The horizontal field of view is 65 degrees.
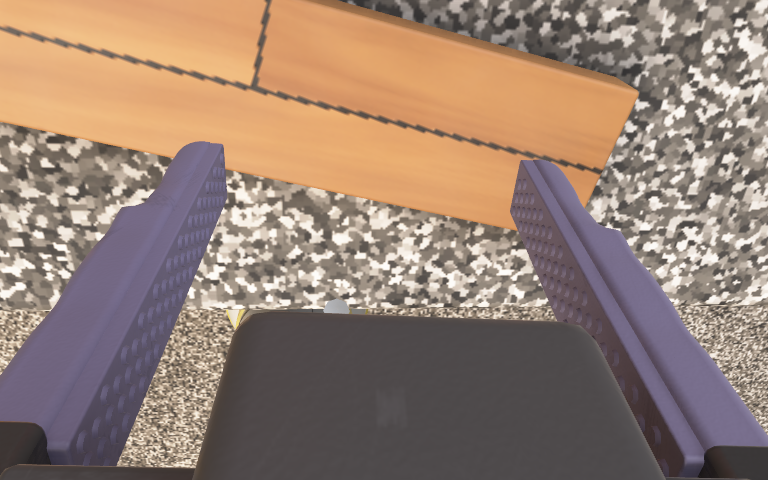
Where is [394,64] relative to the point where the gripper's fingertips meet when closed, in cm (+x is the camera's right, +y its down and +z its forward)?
(0.7, -5.0, 6.0)

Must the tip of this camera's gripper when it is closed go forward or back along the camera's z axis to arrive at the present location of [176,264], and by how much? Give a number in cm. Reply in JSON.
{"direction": "back", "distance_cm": 4.9}

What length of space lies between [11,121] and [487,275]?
22.0 cm

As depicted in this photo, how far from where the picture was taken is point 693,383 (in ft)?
0.303

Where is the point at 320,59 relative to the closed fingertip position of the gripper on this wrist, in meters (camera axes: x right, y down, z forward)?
(-0.021, -0.051, 0.057)

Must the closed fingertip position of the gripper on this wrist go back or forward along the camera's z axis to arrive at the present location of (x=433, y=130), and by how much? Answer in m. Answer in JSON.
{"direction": "forward", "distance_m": 0.074}

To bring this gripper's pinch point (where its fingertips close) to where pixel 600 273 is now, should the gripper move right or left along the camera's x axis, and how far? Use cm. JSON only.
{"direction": "right", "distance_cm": 4.6}

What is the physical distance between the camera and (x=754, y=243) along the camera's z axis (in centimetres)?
31.2

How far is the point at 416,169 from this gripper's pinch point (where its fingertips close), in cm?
8.5

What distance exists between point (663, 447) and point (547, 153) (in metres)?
0.180

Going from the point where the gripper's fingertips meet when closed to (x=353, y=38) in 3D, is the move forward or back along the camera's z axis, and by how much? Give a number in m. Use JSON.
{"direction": "forward", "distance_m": 0.054}

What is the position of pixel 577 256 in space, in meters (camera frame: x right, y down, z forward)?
(0.040, 0.003, 0.124)

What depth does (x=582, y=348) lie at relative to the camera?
0.161 feet

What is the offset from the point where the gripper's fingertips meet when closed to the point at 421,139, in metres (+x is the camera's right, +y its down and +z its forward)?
(0.019, -0.024, 0.076)

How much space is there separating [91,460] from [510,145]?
0.203 meters

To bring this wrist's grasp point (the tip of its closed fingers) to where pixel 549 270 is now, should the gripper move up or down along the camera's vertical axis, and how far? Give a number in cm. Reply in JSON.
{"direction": "down", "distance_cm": 2.4}

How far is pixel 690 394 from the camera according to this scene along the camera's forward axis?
9.0cm

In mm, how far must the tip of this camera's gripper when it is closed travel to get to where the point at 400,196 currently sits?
88

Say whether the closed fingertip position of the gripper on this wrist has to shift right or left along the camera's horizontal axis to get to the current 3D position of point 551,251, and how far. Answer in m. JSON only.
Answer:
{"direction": "right", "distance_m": 0.041}

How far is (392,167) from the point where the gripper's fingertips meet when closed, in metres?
0.082
